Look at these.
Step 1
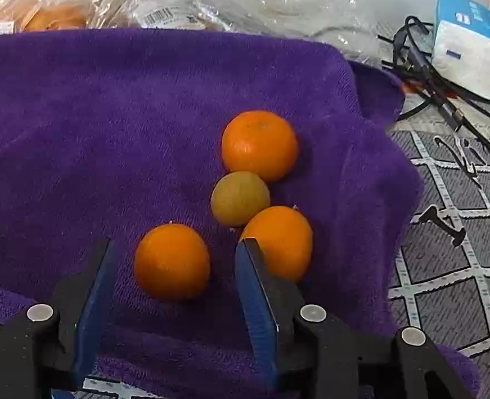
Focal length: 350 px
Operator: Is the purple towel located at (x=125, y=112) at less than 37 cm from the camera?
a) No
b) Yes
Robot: b
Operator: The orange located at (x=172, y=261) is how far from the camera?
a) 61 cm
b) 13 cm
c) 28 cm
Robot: b
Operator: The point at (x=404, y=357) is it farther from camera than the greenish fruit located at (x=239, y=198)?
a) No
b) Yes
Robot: a
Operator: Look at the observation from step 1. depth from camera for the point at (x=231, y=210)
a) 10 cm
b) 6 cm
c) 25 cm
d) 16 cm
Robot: d
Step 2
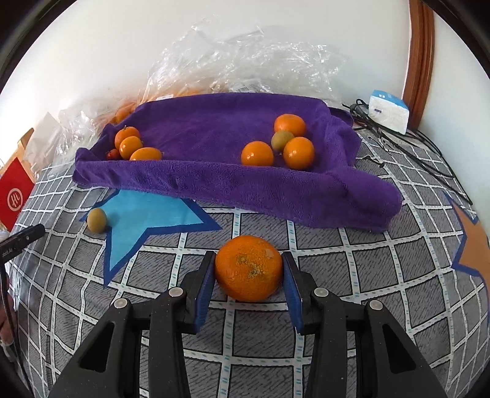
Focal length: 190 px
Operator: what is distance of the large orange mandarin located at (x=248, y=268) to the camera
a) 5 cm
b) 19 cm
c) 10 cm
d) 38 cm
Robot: c
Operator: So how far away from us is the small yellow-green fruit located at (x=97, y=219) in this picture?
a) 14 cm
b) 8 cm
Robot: a
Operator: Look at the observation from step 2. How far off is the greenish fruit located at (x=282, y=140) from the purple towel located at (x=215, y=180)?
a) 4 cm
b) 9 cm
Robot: b
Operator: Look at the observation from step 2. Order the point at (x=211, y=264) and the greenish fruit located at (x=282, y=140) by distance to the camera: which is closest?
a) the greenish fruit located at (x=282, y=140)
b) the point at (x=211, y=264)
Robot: b
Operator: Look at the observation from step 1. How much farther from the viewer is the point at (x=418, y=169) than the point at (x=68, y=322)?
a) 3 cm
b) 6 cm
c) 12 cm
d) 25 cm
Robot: c
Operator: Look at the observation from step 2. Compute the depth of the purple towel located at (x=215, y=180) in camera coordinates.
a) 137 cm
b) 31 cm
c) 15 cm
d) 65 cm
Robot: c
